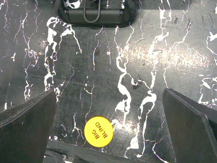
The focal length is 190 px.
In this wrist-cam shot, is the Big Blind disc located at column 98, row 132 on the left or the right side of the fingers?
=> left
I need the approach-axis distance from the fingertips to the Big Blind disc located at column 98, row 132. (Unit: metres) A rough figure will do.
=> 0.04
